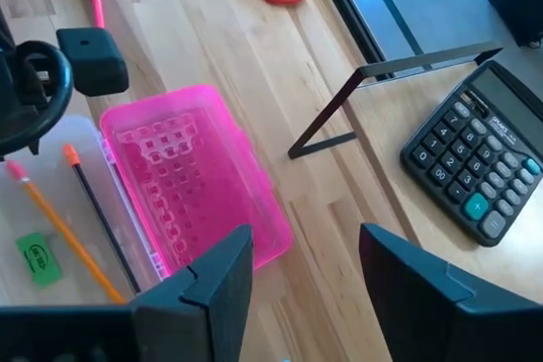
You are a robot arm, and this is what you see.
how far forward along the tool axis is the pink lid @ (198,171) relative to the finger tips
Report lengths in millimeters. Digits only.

265

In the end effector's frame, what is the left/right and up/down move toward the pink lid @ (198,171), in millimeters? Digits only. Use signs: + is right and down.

(-104, 66)

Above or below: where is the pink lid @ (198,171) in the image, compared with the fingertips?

above

